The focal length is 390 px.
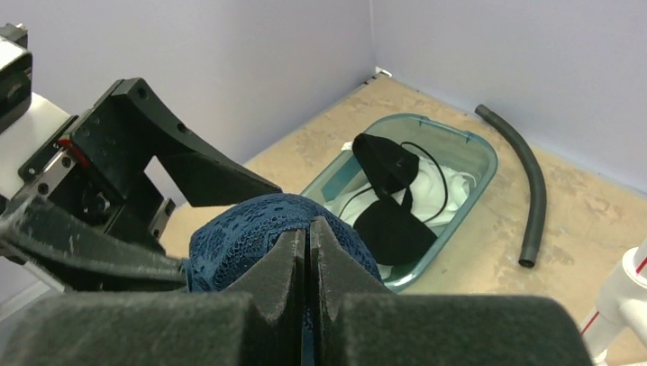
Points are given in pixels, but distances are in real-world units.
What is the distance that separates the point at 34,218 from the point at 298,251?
13.3cm

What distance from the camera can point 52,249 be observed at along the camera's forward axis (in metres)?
0.17

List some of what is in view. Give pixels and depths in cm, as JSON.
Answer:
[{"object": "black garment", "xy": [387, 164], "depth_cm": 70.3}, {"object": "teal tub", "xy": [441, 126], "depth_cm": 74.5}]

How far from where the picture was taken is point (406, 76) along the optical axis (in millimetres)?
993

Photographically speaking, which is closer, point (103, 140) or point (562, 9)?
point (103, 140)

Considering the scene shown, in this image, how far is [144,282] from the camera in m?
0.19

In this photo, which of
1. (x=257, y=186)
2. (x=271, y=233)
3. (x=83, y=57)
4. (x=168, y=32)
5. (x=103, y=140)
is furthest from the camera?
(x=168, y=32)

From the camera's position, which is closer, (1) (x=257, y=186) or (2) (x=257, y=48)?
(1) (x=257, y=186)

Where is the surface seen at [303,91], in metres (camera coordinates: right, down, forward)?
(-0.050, -0.222, 0.950)

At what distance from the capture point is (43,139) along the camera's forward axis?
200mm

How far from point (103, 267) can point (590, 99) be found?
0.76 meters

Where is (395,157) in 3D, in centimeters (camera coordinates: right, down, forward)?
(13.0, -4.7, 72.2)

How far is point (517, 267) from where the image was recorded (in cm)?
62.0

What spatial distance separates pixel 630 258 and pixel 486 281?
0.36 metres

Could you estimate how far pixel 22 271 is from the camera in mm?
727

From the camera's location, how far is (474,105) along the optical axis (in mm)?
865

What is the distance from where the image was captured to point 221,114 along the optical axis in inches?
32.83

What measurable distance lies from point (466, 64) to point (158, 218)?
74.9cm
